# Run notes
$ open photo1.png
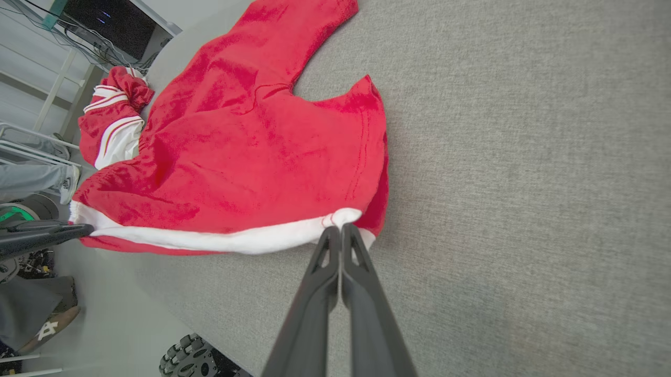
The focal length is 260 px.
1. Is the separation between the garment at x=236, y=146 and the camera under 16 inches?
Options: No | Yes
Yes
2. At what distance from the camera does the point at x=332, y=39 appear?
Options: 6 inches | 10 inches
10 inches
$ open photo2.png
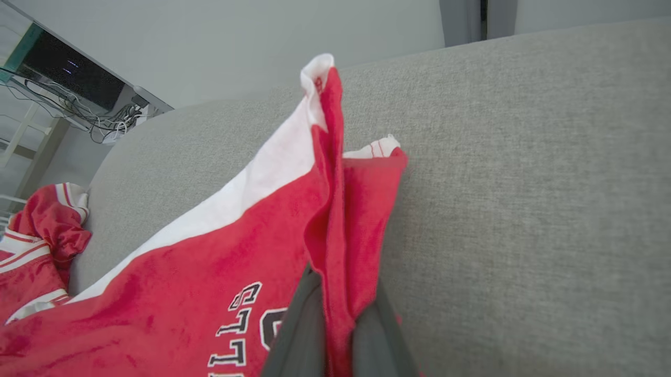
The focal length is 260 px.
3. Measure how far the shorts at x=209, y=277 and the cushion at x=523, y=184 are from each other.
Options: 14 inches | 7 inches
7 inches
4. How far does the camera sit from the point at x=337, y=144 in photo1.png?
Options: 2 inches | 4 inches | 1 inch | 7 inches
7 inches
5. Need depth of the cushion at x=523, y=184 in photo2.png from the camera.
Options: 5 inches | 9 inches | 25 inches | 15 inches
5 inches
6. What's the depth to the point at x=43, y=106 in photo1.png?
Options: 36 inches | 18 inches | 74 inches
74 inches
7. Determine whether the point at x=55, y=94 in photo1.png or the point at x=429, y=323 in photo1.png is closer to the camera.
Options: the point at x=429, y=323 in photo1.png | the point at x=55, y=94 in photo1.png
the point at x=429, y=323 in photo1.png
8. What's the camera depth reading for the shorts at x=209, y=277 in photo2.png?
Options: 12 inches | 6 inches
6 inches
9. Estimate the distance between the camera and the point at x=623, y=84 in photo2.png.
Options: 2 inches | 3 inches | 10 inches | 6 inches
6 inches
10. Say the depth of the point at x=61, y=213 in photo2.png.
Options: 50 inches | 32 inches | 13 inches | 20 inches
13 inches
